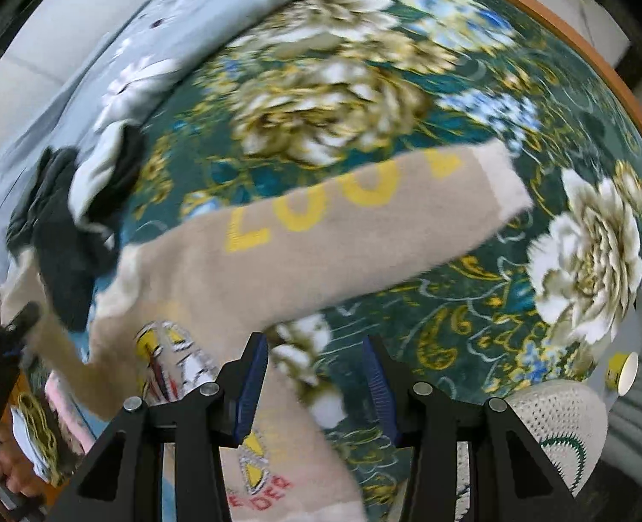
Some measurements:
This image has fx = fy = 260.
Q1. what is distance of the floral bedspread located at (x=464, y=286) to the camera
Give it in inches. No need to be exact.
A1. around 8 inches

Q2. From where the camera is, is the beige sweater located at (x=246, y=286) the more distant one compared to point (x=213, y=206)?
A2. no

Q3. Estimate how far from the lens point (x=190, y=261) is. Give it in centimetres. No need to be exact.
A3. around 26 centimetres

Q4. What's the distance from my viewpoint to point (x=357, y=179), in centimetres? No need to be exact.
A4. around 21 centimetres

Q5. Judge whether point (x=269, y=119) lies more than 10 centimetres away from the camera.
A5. yes

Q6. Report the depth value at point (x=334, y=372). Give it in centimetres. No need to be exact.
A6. around 24 centimetres

